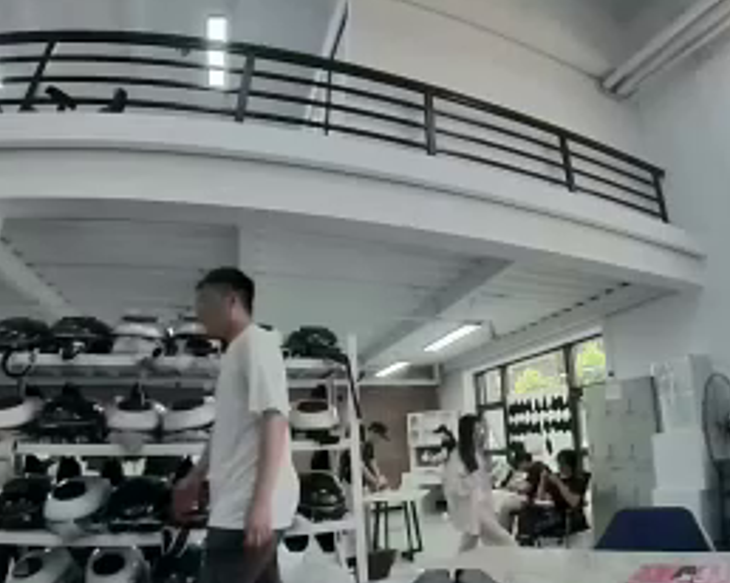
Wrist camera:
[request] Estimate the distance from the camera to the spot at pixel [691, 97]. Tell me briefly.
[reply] 397 centimeters, roughly.
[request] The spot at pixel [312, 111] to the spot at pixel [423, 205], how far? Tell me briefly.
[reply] That's roughly 116 centimeters.
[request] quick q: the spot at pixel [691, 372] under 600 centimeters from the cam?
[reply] yes
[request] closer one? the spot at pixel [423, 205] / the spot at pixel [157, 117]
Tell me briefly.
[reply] It's the spot at pixel [157, 117].
